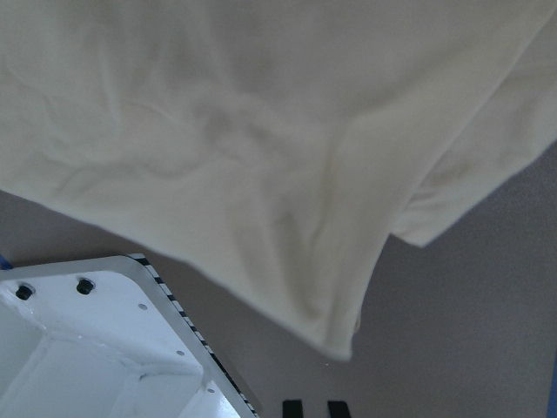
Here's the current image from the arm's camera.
> Find the distance between the spot at (309, 205) and the camera.
a: 46.4 cm
b: 11.0 cm
c: 22.6 cm
d: 95.5 cm
c
> The spot at (309, 152) — depth?
a: 4.4 cm
b: 20.6 cm
c: 9.6 cm
b
> Would the spot at (374, 40) be more than 40 cm from the camera in this shot?
a: Yes
b: No
b
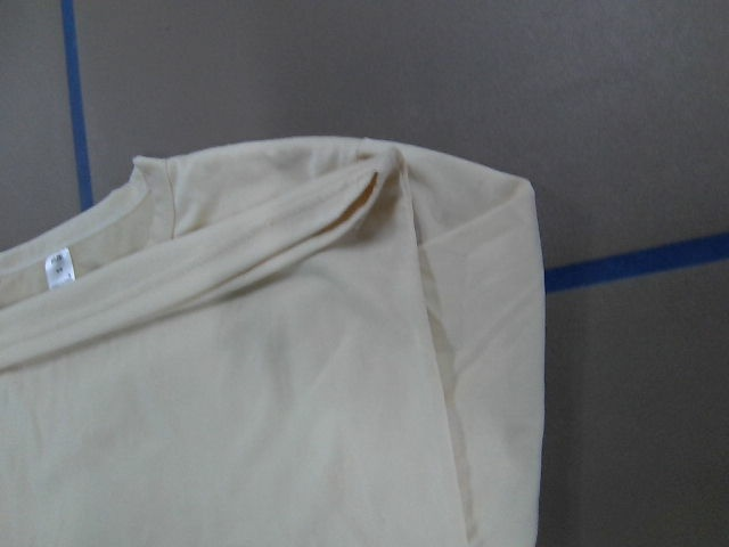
> Find the distance between the spot at (122, 237) and the camera.
a: 6.4 cm
b: 13.8 cm
c: 29.7 cm
c
> The spot at (604, 92) — depth?
a: 42.5 cm
b: 21.6 cm
c: 30.3 cm
b
> Would the spot at (279, 157) be more than 10 cm from the camera in this shot?
a: Yes
b: No
a
